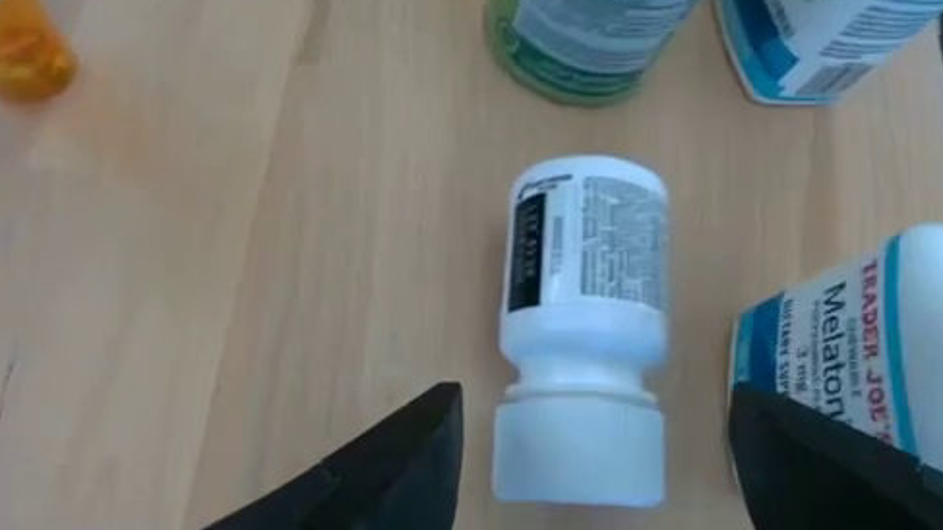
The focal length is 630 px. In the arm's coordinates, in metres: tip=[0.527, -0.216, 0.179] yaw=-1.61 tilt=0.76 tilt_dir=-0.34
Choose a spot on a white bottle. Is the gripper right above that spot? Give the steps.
White bottle: pixel (579, 331)
Where the gripper would land: (587, 426)
Offset right in the image ≈ -0.003 m
Offset up in the image ≈ 0.016 m
Image right, in the arm's axes = (cos(yaw), sin(yaw)) = (cos(-1.61), sin(-1.61)) = (-0.039, -0.999)
Image up, in the arm's axes = (-sin(yaw), cos(yaw)) = (0.999, -0.039)
Move = offset right × image right + offset up × image up = -0.003 × (-0.039, -0.999) + 0.016 × (0.999, -0.039) = (0.016, 0.002) m
Goal = tip + move = (0.527, -0.216) + (0.016, 0.002) = (0.543, -0.214) m
Length of the move = √(0.016² + 0.002²) = 0.016 m
Lined up (within 0.02 m)? 0.016 < 0.02, so yes
